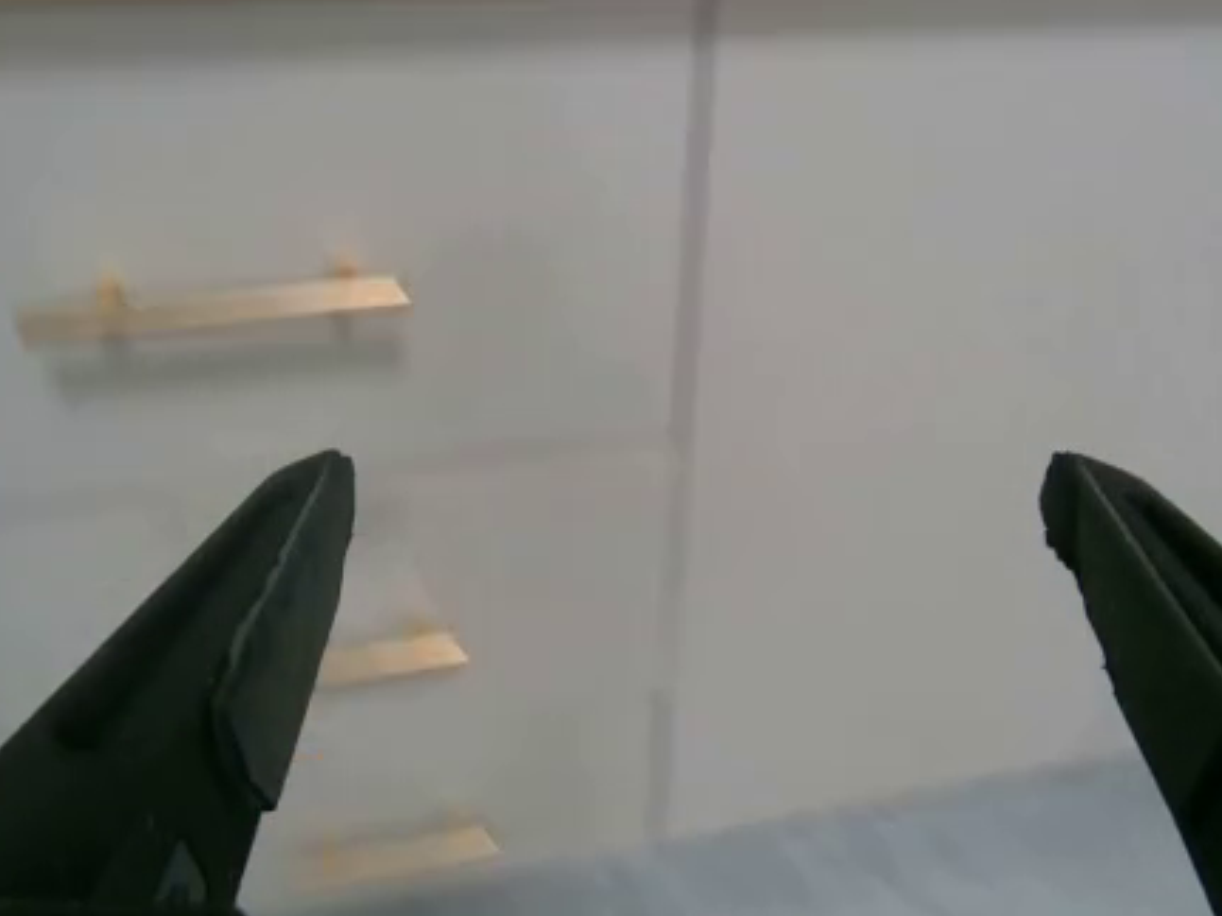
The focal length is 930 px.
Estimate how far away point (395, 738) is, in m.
0.64
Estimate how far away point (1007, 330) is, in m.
0.54
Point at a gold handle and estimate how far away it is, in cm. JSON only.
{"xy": [341, 296], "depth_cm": 43.1}
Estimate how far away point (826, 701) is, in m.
0.75
